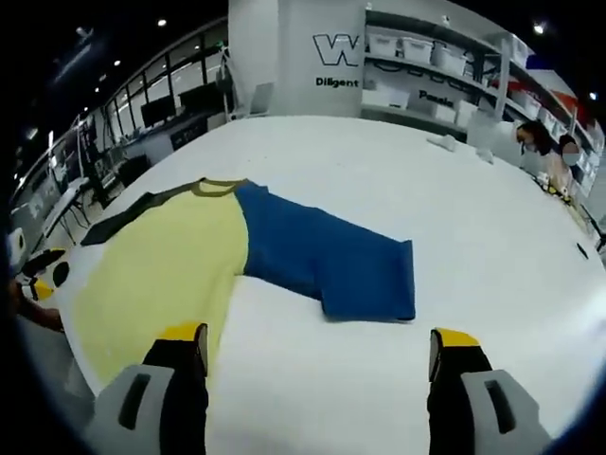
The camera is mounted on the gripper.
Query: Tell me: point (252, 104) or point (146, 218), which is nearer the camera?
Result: Point (146, 218), it seems.
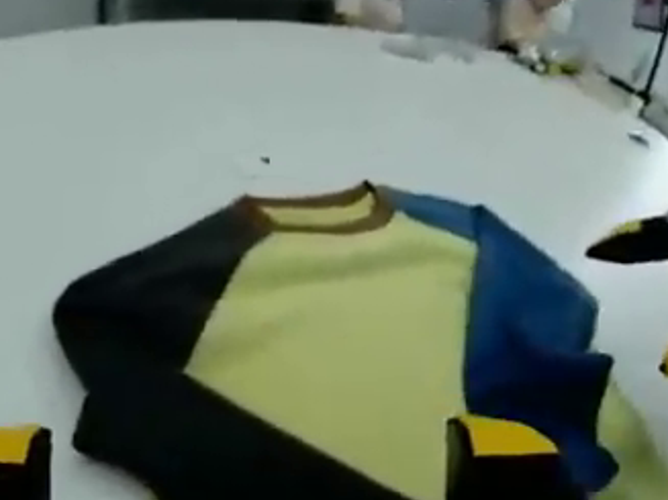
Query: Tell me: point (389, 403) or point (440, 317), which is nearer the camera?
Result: Point (389, 403), it seems.
